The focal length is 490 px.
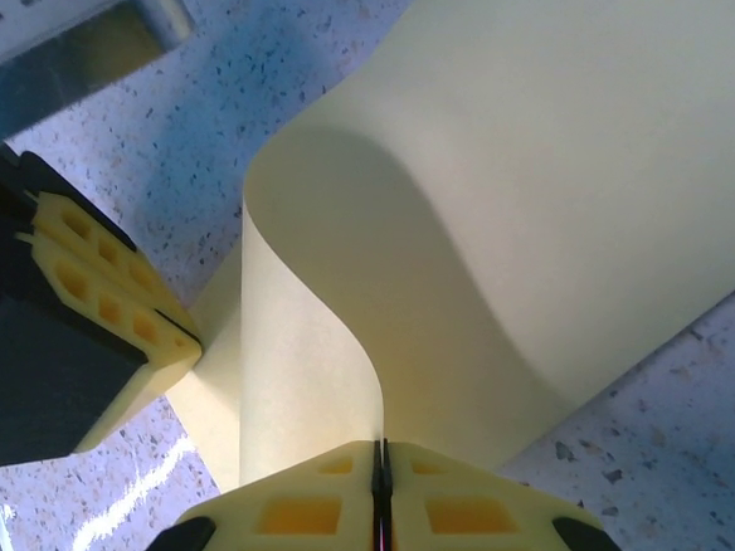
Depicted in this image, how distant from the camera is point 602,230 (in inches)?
3.87

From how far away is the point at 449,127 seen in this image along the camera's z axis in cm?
11.6

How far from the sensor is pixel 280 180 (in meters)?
0.131

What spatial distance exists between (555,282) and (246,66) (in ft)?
0.368

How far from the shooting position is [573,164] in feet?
0.333

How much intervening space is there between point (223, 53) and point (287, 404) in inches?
4.40

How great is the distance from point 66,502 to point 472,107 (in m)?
0.213

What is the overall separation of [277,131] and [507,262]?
0.078m

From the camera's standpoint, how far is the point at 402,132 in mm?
120

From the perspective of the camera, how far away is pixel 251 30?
5.94 inches

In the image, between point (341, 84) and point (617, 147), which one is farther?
point (341, 84)

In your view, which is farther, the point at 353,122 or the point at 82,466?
the point at 82,466

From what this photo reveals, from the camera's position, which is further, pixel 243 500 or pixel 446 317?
pixel 446 317

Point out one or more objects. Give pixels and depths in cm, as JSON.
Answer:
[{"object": "sheet", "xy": [574, 165], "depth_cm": 10.1}, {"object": "label", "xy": [48, 16], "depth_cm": 6.8}]

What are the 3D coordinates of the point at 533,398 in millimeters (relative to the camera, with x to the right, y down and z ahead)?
(35, 26, 104)

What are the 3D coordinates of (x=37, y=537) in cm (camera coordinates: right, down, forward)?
(-14.1, 11.2, 20.8)

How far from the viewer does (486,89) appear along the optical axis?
0.366 ft

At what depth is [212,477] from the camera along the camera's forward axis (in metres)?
0.154
